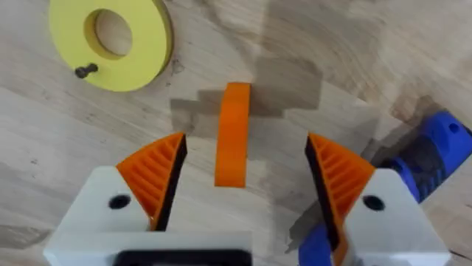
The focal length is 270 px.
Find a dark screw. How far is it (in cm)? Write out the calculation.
Location: (84, 72)
Edges: (76, 75), (96, 65)
Apparent span = sqrt((96 - 76)**2 + (75 - 65)**2) = 22 px
True span ~ 1.6 cm
Distance = focal length * true span / apparent span = 270 * 1.6 / 22 = 19.6 cm
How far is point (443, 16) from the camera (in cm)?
20.2
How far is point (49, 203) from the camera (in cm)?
31.2
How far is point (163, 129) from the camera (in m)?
0.258
